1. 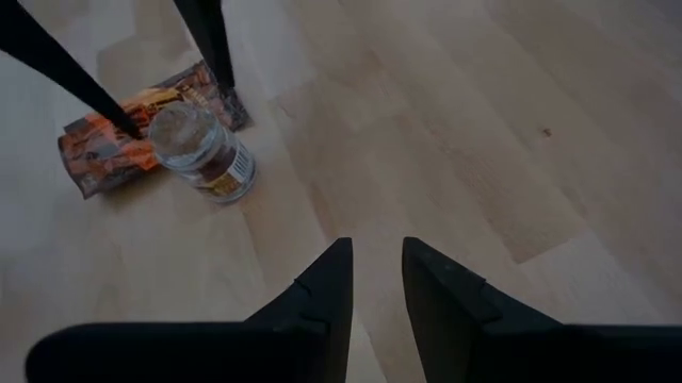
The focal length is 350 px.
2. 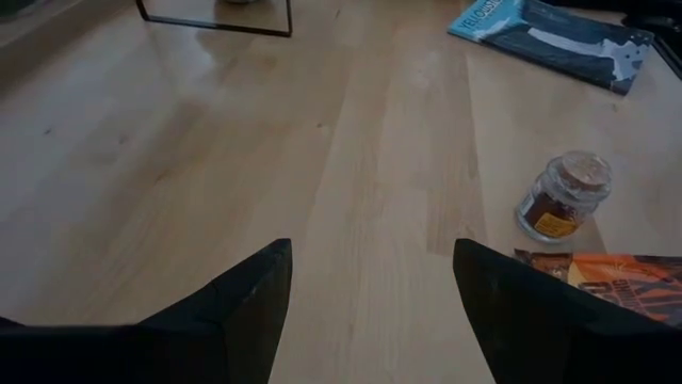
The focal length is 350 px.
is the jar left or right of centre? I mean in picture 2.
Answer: right
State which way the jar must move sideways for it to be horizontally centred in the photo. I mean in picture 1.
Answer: right
